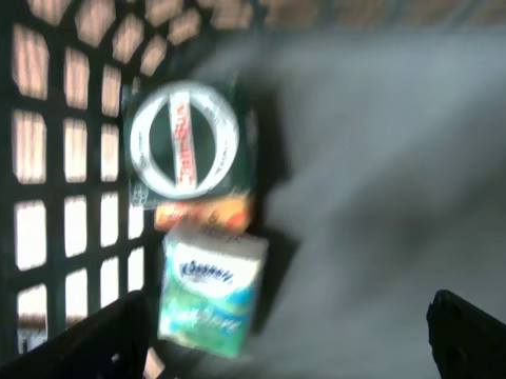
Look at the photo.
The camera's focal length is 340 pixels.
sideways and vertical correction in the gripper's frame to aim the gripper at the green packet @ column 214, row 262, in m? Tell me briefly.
It's 0.038 m to the left and 0.045 m down.
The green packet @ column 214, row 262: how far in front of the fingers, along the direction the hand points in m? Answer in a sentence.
Projected onto the approach axis, the distance from the fingertips to the green packet @ column 214, row 262 comes to 0.079 m.
